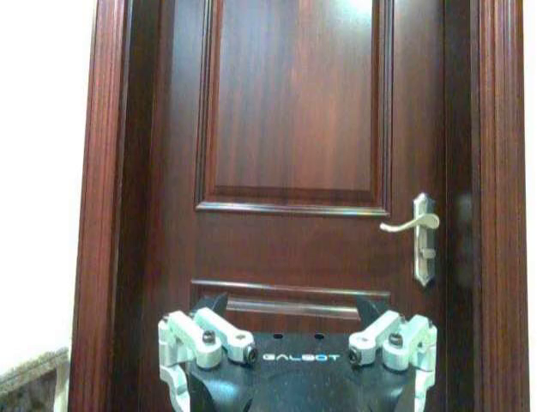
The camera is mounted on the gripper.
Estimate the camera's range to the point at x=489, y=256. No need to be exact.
It's roughly 50 cm from the lens.
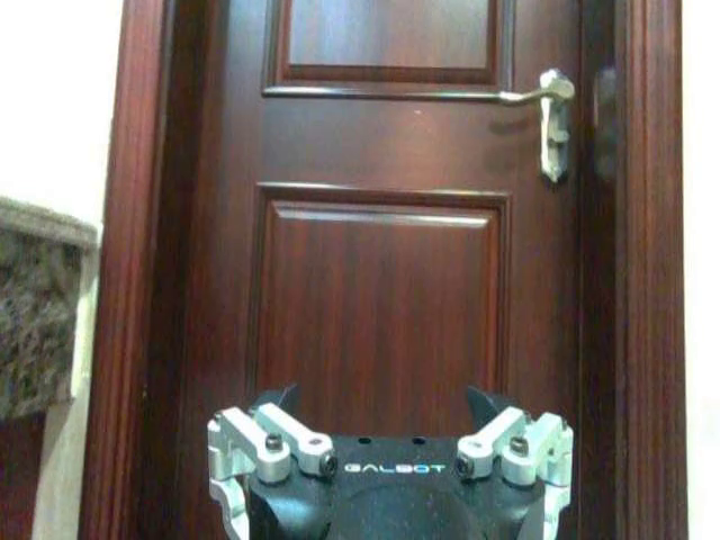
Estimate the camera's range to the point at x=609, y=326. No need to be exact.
It's roughly 54 cm from the lens.
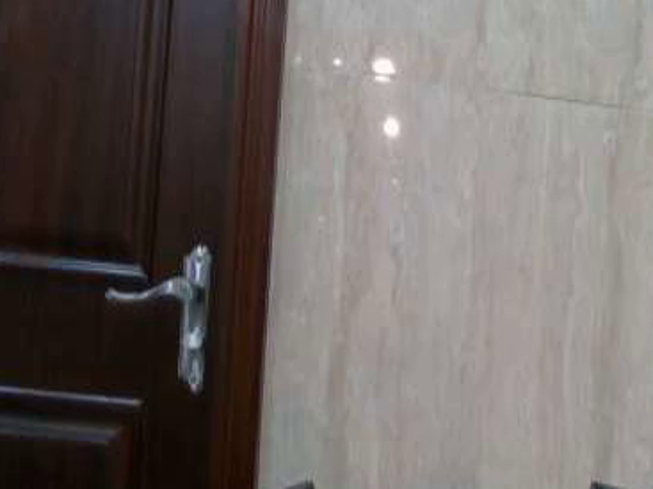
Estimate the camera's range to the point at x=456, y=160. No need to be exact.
It's roughly 74 cm from the lens.
